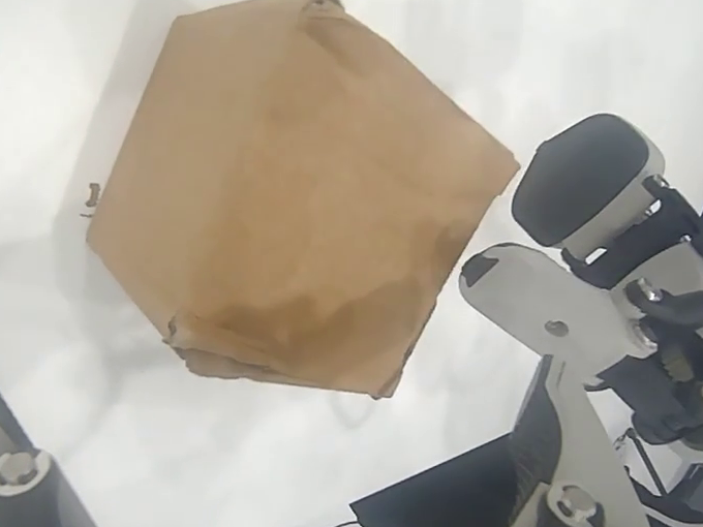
- How far away does the cardboard @ (293, 199) sit from the point where this was shot (centimeters)? Just the number.
= 11.2
- Measure the width of the cardboard @ (293, 199) from the image. Give it in centimeters. Just the number.
= 10.6
